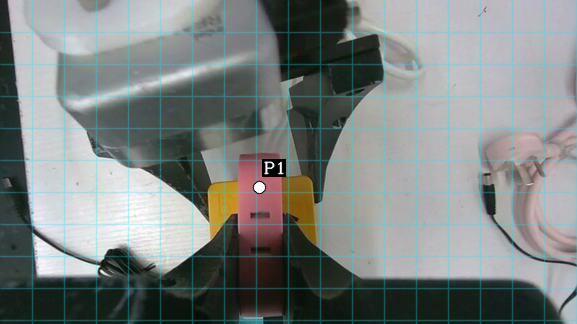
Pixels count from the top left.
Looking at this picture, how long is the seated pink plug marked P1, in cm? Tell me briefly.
5.7 centimetres.
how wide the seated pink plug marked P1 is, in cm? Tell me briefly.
It measures about 1.5 centimetres.
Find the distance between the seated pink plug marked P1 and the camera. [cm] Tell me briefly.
11.5 centimetres from the camera.
